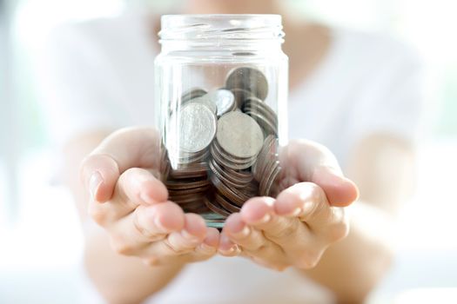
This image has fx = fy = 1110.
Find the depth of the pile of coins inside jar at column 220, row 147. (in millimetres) Approximately 631 millimetres.
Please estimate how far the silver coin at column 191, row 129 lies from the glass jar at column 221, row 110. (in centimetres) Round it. Straight line: 2 centimetres.
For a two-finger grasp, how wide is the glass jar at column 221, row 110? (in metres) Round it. I'd estimate 0.08 metres.
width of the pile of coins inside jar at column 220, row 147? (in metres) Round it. Approximately 0.07 metres.
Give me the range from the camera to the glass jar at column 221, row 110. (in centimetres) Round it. About 64 centimetres from the camera.
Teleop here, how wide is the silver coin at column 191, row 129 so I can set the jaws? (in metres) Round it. Something like 0.03 metres.
